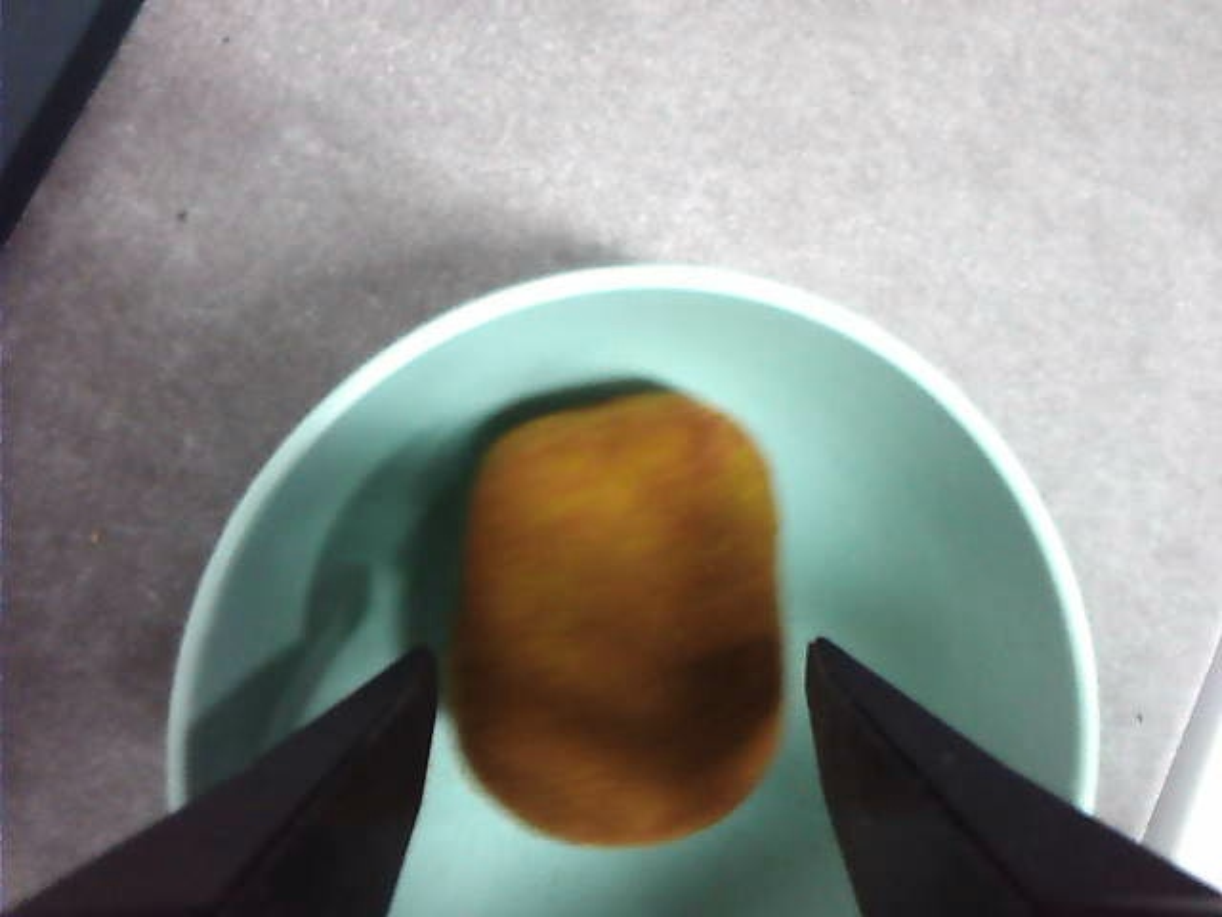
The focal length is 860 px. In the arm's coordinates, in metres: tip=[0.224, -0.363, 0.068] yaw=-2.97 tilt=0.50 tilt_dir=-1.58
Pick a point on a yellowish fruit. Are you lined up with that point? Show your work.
Yellowish fruit: at (615, 572)
Going straight down, the gripper lands at: (632, 668)
Error right in the picture ≈ -0.003 m
Error up in the picture ≈ 0.014 m
Picture right, in the arm's axes = (cos(yaw), sin(yaw)) = (cos(-2.97), sin(-2.97)) = (-0.985, -0.171)
Picture up, in the arm's axes = (-sin(yaw), cos(yaw)) = (0.171, -0.985)
Move = error right * picture right + error up * picture up = -0.003 * (-0.985, -0.171) + 0.014 * (0.171, -0.985) = (0.005, -0.013) m
Target = tip + move = (0.224, -0.363) + (0.005, -0.013) = (0.229, -0.376) m
Length of the move = sqrt(0.005^2 + (-0.013)^2) = 0.014 m
Lined up (within 0.02 m)? 0.014 < 0.02, so yes
